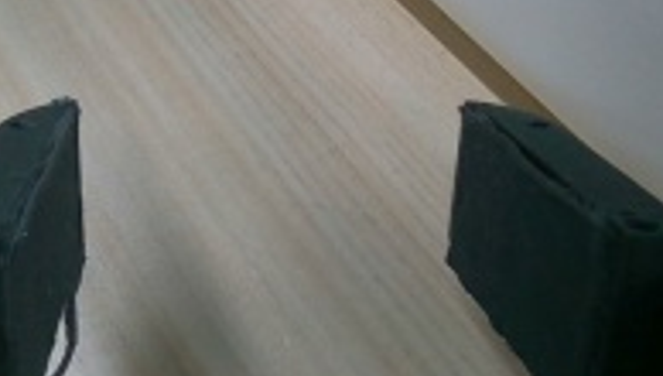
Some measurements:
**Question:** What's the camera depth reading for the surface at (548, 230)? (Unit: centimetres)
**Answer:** about 8.1 cm

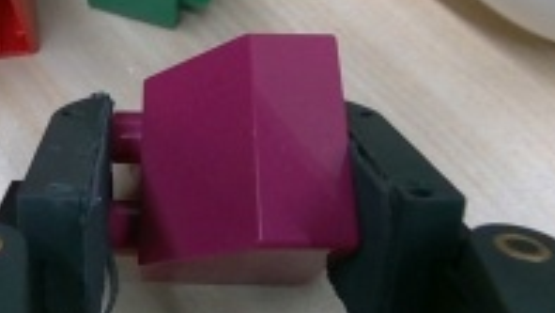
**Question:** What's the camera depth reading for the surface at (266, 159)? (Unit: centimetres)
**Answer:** about 7.4 cm

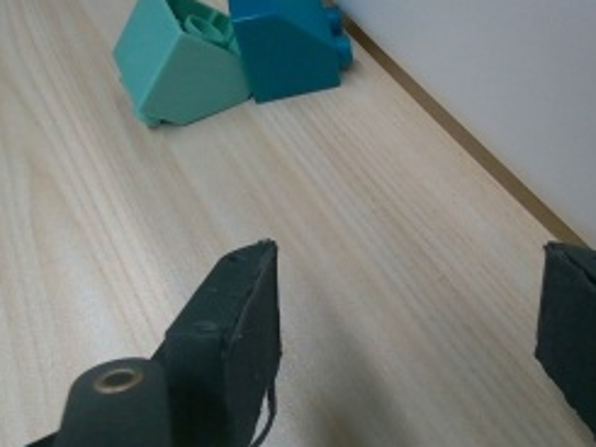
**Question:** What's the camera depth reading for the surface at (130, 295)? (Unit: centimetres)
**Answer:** about 14.7 cm

